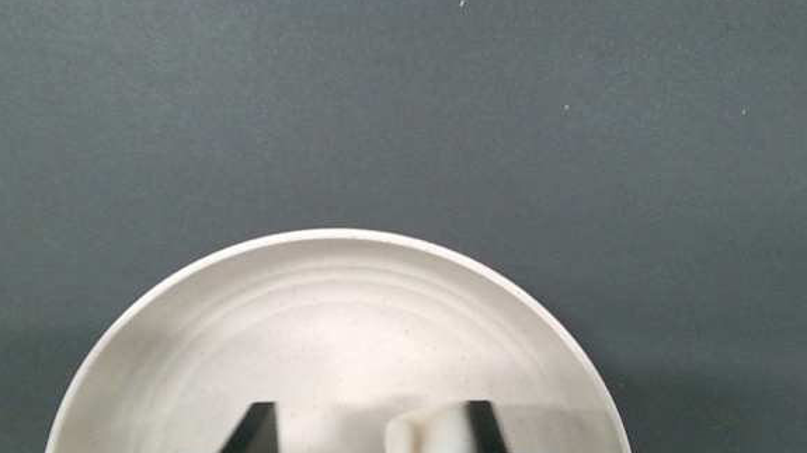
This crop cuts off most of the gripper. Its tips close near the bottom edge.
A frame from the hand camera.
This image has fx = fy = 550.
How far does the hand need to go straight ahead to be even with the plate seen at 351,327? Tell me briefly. 3.4 cm in the pointing direction.
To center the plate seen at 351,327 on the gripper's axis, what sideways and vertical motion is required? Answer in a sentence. I'd say 1.0 cm to the left and 3.0 cm up.
